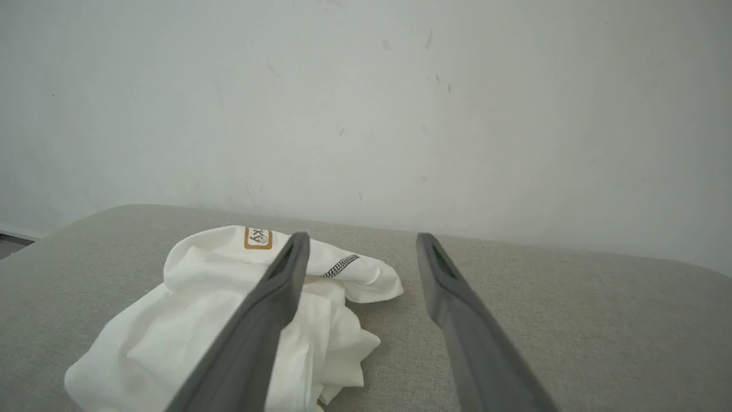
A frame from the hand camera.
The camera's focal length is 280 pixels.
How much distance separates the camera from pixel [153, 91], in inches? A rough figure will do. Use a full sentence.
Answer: Pixel [153, 91] lies at roughly 23 in from the camera.
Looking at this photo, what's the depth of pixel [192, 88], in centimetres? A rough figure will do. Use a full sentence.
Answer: From the lens, pixel [192, 88] is about 55 cm away.
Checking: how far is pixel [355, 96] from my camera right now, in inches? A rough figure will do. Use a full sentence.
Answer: Pixel [355, 96] sits 19 in from the camera.
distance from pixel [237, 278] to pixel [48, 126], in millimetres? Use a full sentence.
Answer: The distance from pixel [237, 278] to pixel [48, 126] is 989 mm.
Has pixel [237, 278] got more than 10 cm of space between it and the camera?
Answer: Yes
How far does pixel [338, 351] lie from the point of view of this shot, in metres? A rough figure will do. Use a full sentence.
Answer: The camera is separated from pixel [338, 351] by 0.20 m.
